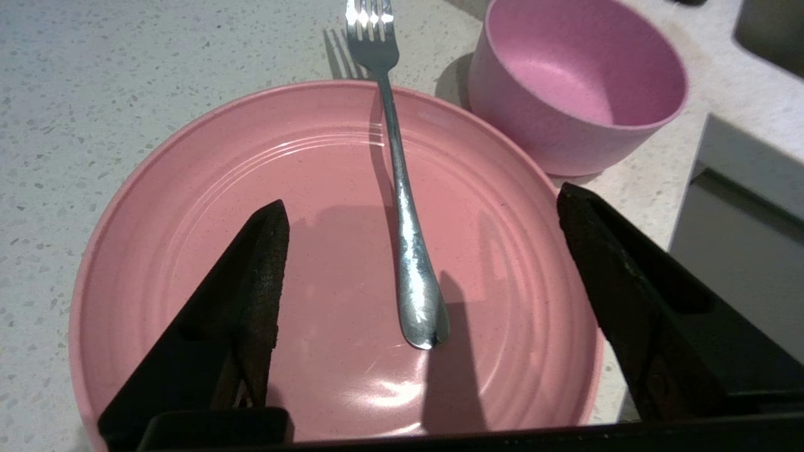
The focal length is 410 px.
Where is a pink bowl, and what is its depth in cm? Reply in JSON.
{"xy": [579, 77], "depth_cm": 26.0}
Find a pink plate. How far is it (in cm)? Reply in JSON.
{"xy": [289, 145], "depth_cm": 20.3}
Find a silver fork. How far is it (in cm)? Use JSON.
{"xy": [428, 311], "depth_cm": 17.2}
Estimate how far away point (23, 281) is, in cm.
16.3
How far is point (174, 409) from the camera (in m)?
0.069
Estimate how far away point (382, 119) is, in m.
0.215
